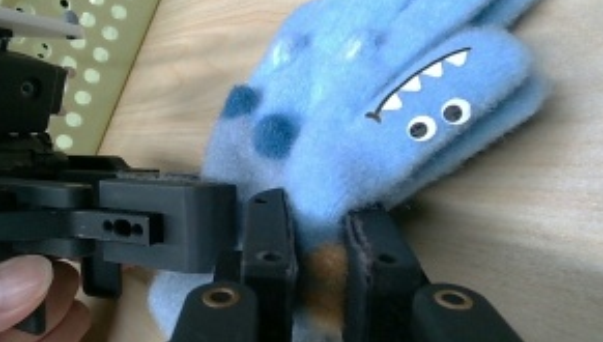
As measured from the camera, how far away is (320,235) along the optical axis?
9.0 centimetres

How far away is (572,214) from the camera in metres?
0.090

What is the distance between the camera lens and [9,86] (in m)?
0.173

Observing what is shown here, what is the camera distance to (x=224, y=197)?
3.86 inches

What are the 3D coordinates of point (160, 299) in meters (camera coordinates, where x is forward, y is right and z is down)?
(0.109, -0.036, 0.032)

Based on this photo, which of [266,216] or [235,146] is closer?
[266,216]

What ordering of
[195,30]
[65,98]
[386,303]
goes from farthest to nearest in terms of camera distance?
1. [65,98]
2. [195,30]
3. [386,303]

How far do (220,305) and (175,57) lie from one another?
0.217 metres

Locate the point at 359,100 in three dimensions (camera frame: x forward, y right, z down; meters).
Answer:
(0.096, 0.012, -0.015)

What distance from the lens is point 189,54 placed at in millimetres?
241

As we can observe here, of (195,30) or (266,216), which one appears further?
(195,30)

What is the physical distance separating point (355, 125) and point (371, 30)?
0.083 feet

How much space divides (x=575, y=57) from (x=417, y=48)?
3.5 centimetres

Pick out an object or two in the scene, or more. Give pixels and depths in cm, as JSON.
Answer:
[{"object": "cuff", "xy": [320, 278], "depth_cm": 8.7}]

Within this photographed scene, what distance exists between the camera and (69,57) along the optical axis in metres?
0.266

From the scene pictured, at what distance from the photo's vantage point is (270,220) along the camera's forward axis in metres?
0.085

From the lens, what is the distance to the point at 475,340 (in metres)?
0.057

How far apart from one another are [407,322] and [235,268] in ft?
0.104
